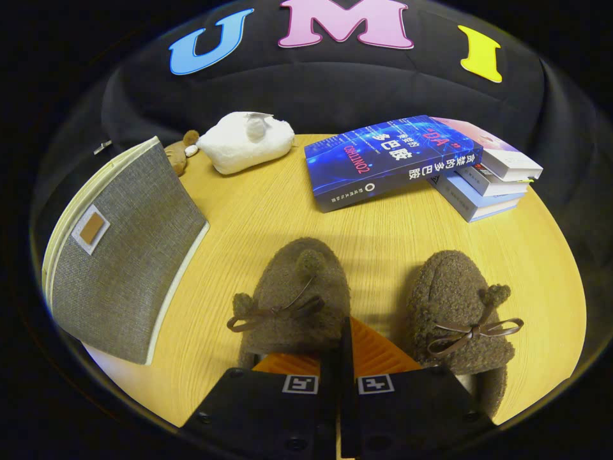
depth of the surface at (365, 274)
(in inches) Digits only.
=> 8.5
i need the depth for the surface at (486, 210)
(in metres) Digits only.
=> 0.230
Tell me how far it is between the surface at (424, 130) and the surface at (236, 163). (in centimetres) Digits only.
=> 34.6
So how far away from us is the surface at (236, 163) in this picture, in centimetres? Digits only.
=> 36.3
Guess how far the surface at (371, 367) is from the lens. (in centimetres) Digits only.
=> 7.4
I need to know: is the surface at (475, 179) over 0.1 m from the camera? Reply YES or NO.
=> YES
